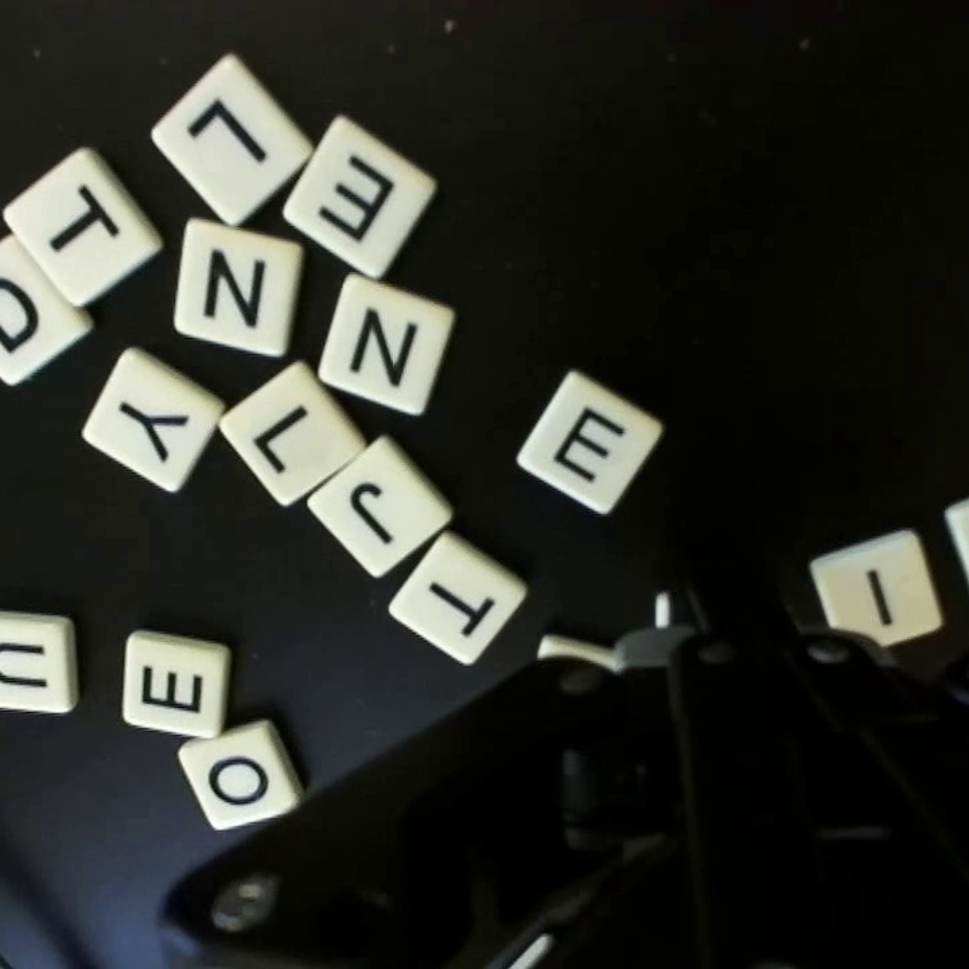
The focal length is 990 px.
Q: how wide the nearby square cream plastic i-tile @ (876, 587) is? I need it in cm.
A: 2.0
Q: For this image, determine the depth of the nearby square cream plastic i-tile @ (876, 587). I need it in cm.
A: 17.4
